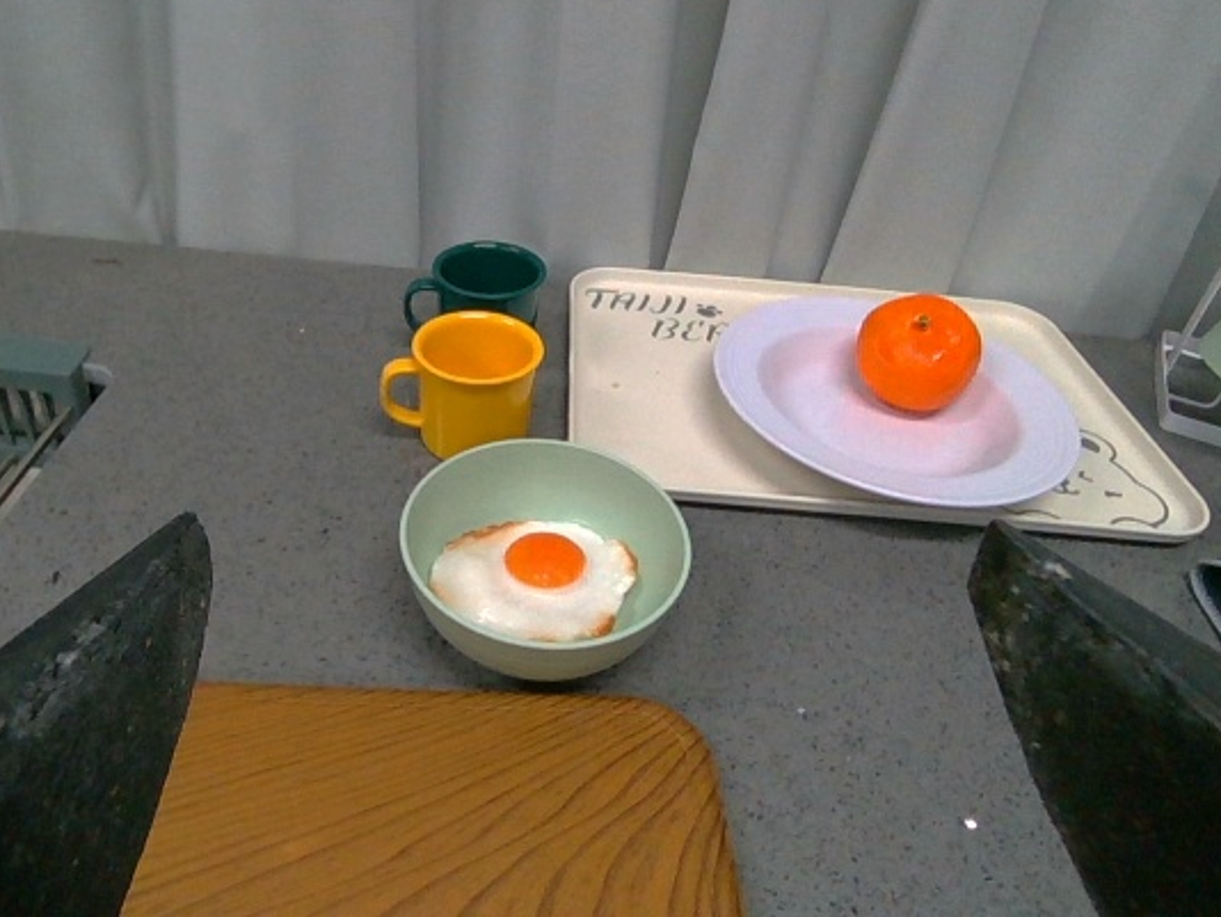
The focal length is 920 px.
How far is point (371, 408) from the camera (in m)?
0.595
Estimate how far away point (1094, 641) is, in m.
0.081
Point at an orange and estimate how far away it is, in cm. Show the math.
Pixel: (920, 346)
Edges: (918, 293), (918, 412)
Size in the image = 412 - 293 = 119 px
Physical size ~ 7.8 cm
Depth = focal length * physical size / size in the image = 920 * 7.8 / 119 = 60.3 cm
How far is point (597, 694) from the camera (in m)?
0.417
